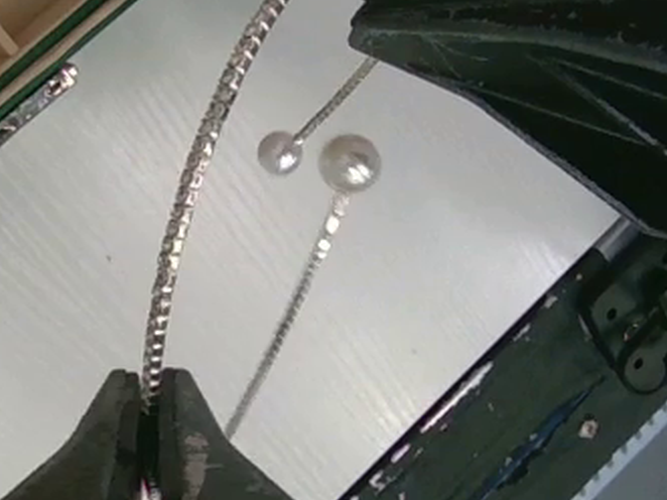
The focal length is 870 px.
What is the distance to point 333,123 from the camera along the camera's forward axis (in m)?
0.357

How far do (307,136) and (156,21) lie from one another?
0.250 ft

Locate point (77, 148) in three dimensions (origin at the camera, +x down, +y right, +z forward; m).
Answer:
(-0.037, -0.092, 0.302)

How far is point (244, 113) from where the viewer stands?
333 millimetres

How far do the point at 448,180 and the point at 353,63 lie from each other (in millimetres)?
74

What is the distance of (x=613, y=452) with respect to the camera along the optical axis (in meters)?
0.503

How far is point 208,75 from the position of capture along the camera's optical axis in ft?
1.055

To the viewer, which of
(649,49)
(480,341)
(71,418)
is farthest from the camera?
(480,341)

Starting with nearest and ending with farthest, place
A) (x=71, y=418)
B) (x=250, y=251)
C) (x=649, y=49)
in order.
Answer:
1. (x=649, y=49)
2. (x=71, y=418)
3. (x=250, y=251)

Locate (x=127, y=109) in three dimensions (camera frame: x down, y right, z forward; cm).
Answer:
(-5.1, -7.5, 30.8)

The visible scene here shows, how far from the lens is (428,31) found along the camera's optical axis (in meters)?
0.168

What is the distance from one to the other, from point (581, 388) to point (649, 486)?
0.320 feet

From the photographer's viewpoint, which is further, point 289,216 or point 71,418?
point 289,216

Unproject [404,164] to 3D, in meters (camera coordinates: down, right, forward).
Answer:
(-0.036, 0.027, 0.381)

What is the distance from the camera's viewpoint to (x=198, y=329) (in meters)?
0.350

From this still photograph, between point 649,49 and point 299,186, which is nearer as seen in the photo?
point 649,49

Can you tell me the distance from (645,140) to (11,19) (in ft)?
0.528

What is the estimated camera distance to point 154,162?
320 mm

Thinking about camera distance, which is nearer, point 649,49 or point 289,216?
point 649,49

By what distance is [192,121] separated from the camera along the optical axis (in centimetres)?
32.4

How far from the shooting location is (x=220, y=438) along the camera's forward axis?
0.342ft

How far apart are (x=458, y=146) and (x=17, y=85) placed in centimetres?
21.6
